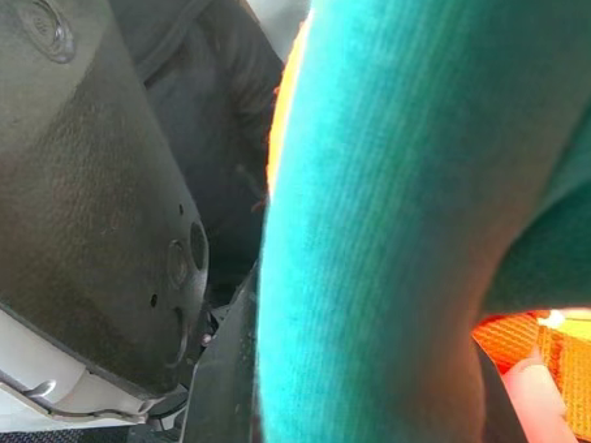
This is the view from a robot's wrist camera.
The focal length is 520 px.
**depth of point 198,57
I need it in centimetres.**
Looks like 60.1 centimetres.

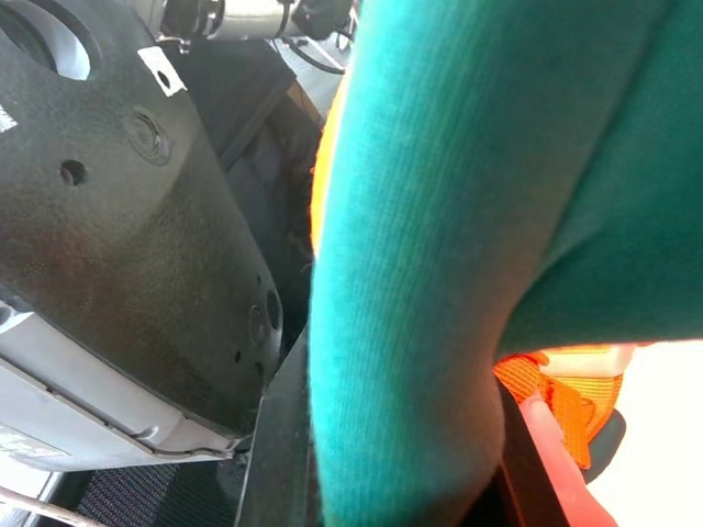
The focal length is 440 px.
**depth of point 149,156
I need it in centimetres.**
Looks like 18.9 centimetres.

